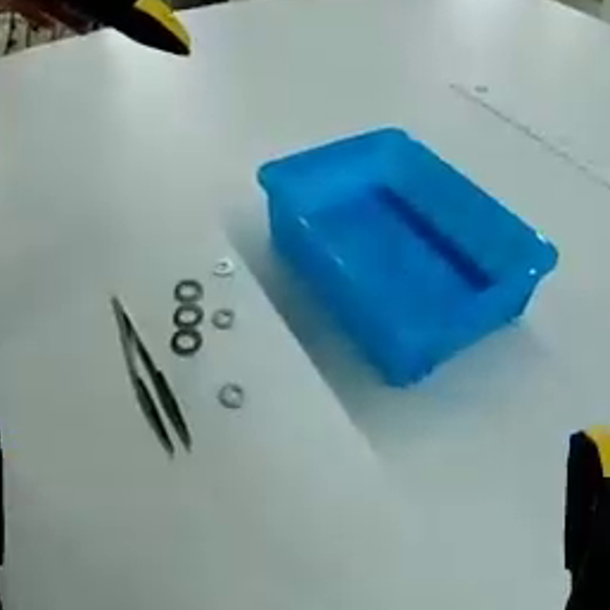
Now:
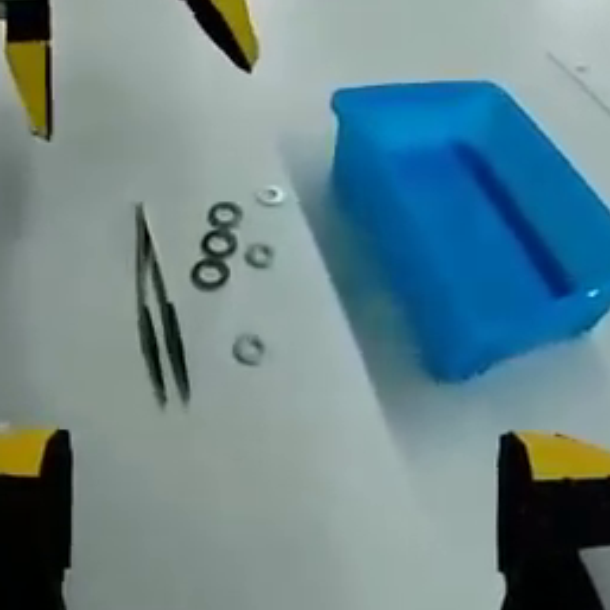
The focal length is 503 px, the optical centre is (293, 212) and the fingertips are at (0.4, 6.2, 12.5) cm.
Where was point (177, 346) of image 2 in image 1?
[172, 405]
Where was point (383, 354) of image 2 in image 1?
[343, 378]
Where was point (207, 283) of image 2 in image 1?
[185, 349]
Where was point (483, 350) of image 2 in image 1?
[418, 353]
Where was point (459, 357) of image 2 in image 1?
[402, 364]
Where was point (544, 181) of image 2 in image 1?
[452, 200]
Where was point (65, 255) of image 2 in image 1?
[59, 348]
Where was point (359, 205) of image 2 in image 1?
[297, 259]
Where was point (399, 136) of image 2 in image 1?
[321, 193]
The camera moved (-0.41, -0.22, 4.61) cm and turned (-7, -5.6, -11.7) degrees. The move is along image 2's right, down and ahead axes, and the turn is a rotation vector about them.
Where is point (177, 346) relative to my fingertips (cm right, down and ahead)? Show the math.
Same point in image 1: (172, 405)
Lens distortion: too large to triangulate
Depth by eye ≈ 21.9 cm
Right of the camera ≈ -5.3 cm
Down from the camera ≈ 6.1 cm
Offset = (right, down, depth) - fingertips = (-5.3, 6.1, 21.9) - (0.4, 6.2, 12.5) = (-5.7, -0.1, 9.4) cm
Would closing now pinch that exact spot? no
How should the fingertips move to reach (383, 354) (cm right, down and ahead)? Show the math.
Same point in image 1: (343, 378)
Lens distortion: small
Without the rotation = (343, 378) rotated by (7, 5.6, 11.7) degrees = (362, 325)
Parallax in y = 325 - 354 = -29 px
Pixels from centre = 325 - 212 = 113 px
Depth = (focal length · move down - pixels from centre · move ahead) / parallax = (503 · (-0.22) - 113 · 4.61) / (-29) = (-110.66 - 520.93) / (-29) = -631.59 / (-29) = 21.8 cm
Right of the camera ≈ 4.1 cm
Down from the camera ≈ 6.4 cm
Offset = (right, down, depth) - fingertips = (4.1, 6.4, 21.8) - (0.4, 6.2, 12.5) = (3.7, 0.2, 9.3) cm
Would closing now pinch that exact spot? no
